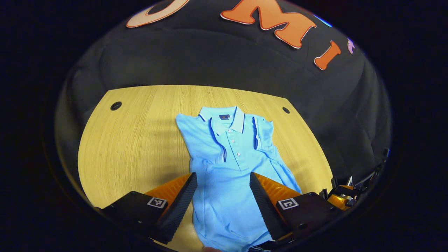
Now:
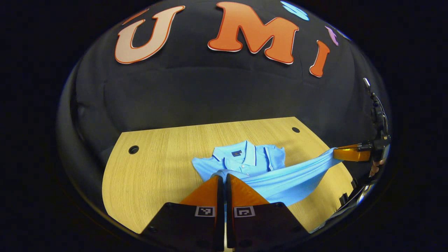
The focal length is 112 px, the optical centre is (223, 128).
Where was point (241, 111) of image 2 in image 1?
[236, 79]
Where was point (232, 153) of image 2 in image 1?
[220, 116]
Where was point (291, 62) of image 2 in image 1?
[298, 47]
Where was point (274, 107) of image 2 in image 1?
[270, 84]
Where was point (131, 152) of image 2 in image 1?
[113, 108]
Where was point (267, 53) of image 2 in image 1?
[278, 33]
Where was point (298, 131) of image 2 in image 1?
[288, 112]
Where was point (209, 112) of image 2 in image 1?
[203, 74]
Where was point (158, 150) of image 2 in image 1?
[142, 106]
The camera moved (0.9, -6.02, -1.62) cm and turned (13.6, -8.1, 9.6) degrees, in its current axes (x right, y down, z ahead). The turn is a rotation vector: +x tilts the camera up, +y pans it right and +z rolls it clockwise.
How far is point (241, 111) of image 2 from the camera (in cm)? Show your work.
Same point in image 1: (236, 79)
Lens distortion: too large to triangulate
Estimated depth ≈ 51.8 cm
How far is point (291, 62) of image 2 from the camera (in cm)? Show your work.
Same point in image 1: (298, 47)
Lens distortion: too large to triangulate
Estimated depth ≈ 32.2 cm
